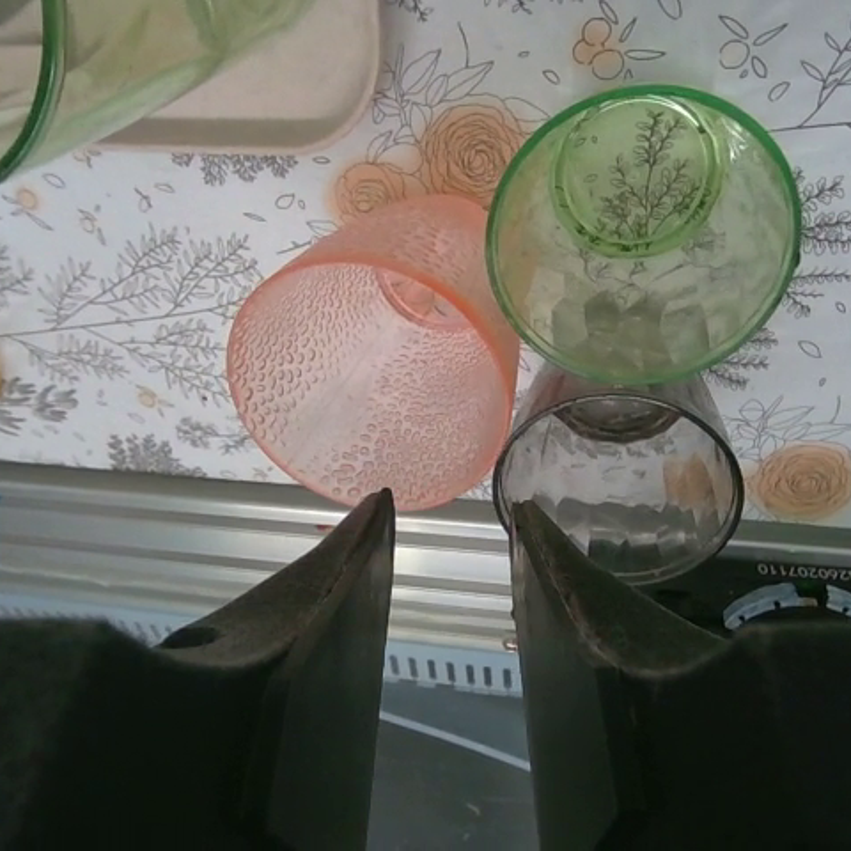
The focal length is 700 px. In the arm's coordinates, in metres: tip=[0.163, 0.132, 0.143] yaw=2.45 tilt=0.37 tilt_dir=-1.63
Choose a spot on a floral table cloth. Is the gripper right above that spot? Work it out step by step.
Floral table cloth: pixel (107, 266)
Where the gripper would land: (487, 417)
Gap right in the picture ≈ -0.180 m
Gap up in the picture ≈ -0.005 m, after correcting for the viewing angle (in raw pixels, the point is above the landing spot)
Picture right, in the arm's axes = (cos(yaw), sin(yaw)) = (cos(2.45), sin(2.45)) = (-0.770, 0.638)
Picture up, in the arm's axes = (-sin(yaw), cos(yaw)) = (-0.638, -0.770)
Move = gap right × picture right + gap up × picture up = -0.180 × (-0.770, 0.638) + (-0.005) × (-0.638, -0.770) = (0.142, -0.111) m
Target = tip + move = (0.163, 0.132) + (0.142, -0.111) = (0.305, 0.021) m
Distance to move = √(0.142² + (-0.111)²) = 0.180 m
Lined up (within 0.02 m)? 0.180 ≥ 0.02, so no
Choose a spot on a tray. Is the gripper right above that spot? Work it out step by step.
Tray: pixel (296, 96)
Where the gripper would land: (487, 417)
Gap right in the picture ≈ -0.084 m
Gap up in the picture ≈ 0.063 m
Picture right, in the arm's axes = (cos(yaw), sin(yaw)) = (cos(2.45), sin(2.45)) = (-0.770, 0.638)
Picture up, in the arm's axes = (-sin(yaw), cos(yaw)) = (-0.638, -0.770)
Move = gap right × picture right + gap up × picture up = -0.084 × (-0.770, 0.638) + 0.063 × (-0.638, -0.770) = (0.024, -0.102) m
Target = tip + move = (0.163, 0.132) + (0.024, -0.102) = (0.187, 0.030) m
Distance to move = √(0.024² + (-0.102)²) = 0.105 m
Lined up (within 0.02 m)? 0.105 ≥ 0.02, so no
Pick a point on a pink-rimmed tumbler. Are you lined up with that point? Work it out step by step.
Pink-rimmed tumbler: pixel (374, 350)
Where the gripper would land: (487, 417)
Gap right in the picture ≈ -0.053 m
Gap up in the picture ≈ -0.016 m, after correcting for the viewing angle (in raw pixels, the point is above the landing spot)
Picture right, in the arm's axes = (cos(yaw), sin(yaw)) = (cos(2.45), sin(2.45)) = (-0.770, 0.638)
Picture up, in the arm's axes = (-sin(yaw), cos(yaw)) = (-0.638, -0.770)
Move = gap right × picture right + gap up × picture up = -0.053 × (-0.770, 0.638) + (-0.016) × (-0.638, -0.770) = (0.051, -0.021) m
Target = tip + move = (0.163, 0.132) + (0.051, -0.021) = (0.214, 0.111) m
Distance to move = √(0.051² + (-0.021)²) = 0.055 m
Lined up (within 0.02 m)? 0.055 ≥ 0.02, so no
